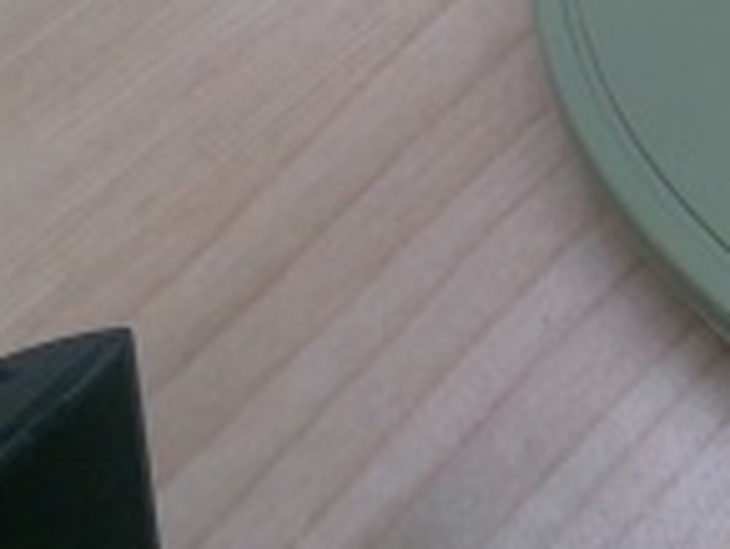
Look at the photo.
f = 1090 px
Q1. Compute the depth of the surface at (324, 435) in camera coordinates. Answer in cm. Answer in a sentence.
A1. Its depth is about 12.9 centimeters.

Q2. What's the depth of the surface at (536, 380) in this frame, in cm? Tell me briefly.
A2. Roughly 12.5 centimeters from the viewpoint.

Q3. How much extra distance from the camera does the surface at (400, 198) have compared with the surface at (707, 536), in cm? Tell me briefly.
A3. Roughly 3.3 centimeters.

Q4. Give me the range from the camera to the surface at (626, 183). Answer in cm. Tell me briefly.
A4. Somewhere near 10.6 centimeters.

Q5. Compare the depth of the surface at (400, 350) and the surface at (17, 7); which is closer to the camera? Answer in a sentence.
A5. The surface at (400, 350) is nearer the lens.

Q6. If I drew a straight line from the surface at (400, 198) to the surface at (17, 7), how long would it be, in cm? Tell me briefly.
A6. Around 7.7 centimeters, point to point.

